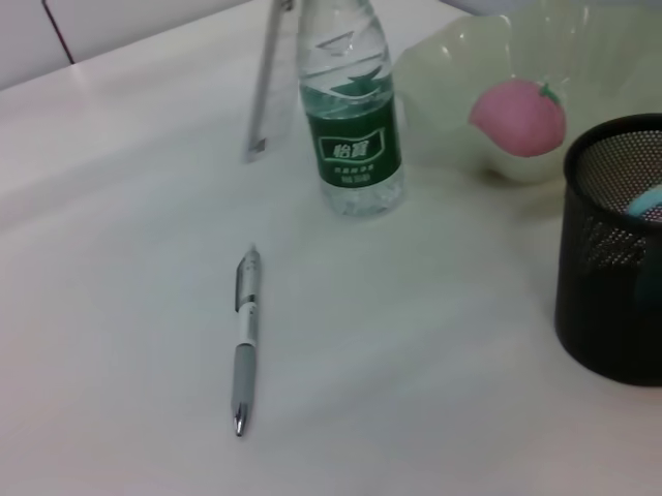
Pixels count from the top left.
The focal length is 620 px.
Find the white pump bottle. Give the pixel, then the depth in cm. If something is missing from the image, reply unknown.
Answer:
unknown
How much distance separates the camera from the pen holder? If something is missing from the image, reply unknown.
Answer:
26.3 cm
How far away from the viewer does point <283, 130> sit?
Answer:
55.8 cm
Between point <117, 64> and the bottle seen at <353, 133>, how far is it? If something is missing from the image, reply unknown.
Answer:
46.7 cm
